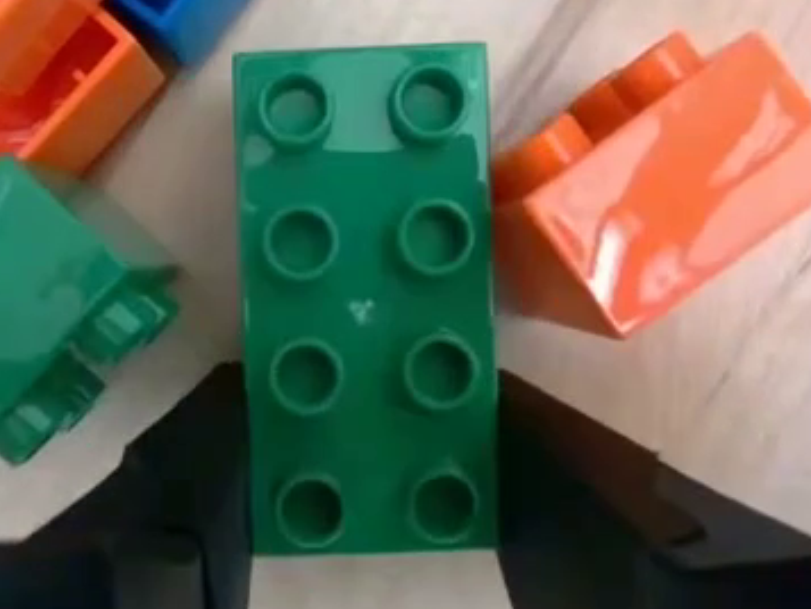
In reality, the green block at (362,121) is 30 millimetres wide.
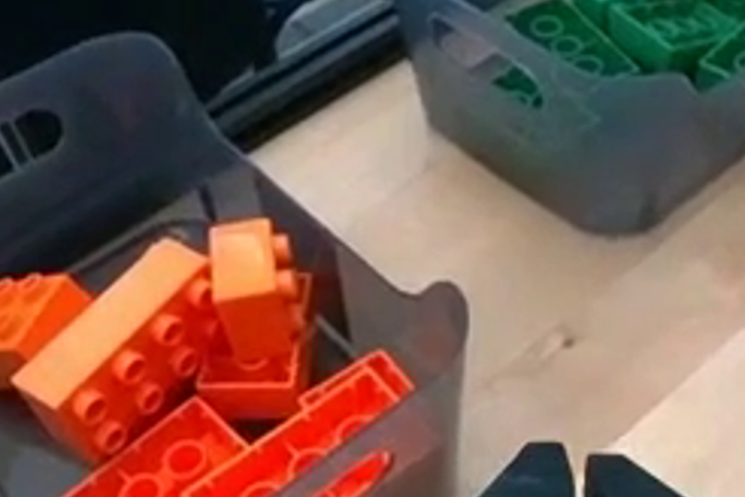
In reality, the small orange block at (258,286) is 24 millimetres wide.
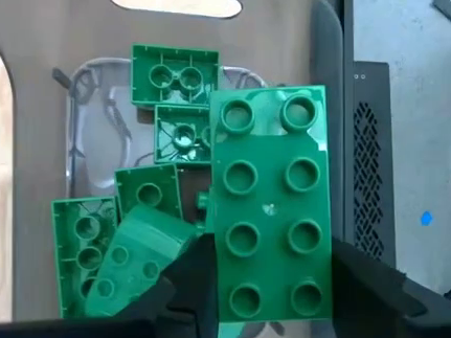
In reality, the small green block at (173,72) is 29 millimetres wide.
